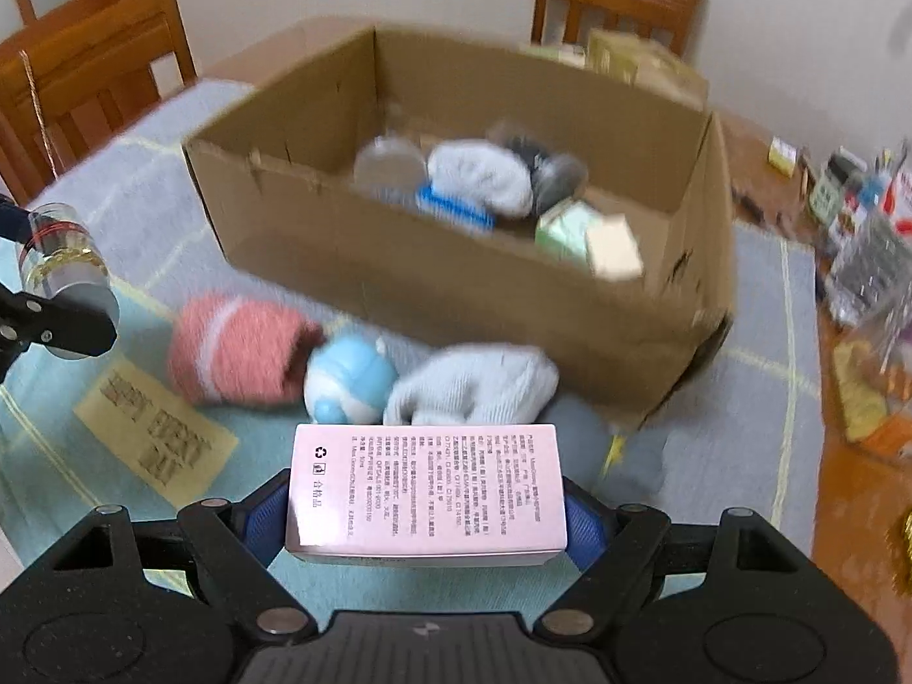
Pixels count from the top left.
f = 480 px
1. On which side should I place a label so it stays clear of the pink rolled sock at pixel 242,353, right or left?
right
2. If one person said the grey toy at pixel 580,437 is left of the pink rolled sock at pixel 242,353 and another said the pink rolled sock at pixel 242,353 is left of the grey toy at pixel 580,437, which claim would be wrong, the second claim or the first claim?
the first claim
